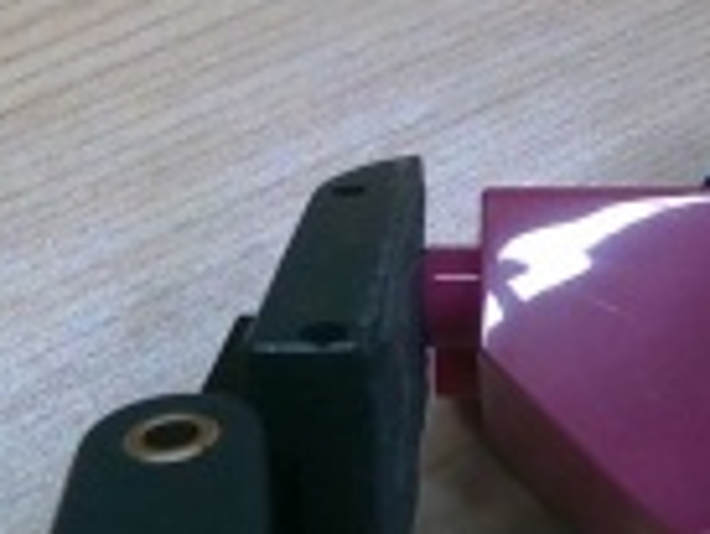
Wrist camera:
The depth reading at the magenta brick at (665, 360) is 9 centimetres.
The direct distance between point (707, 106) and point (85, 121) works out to 8 centimetres.
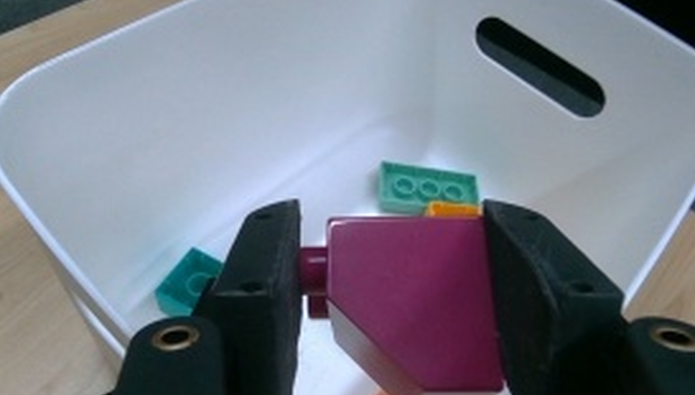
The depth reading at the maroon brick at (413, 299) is 9 centimetres.
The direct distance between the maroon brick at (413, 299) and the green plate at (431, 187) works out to 26 centimetres.
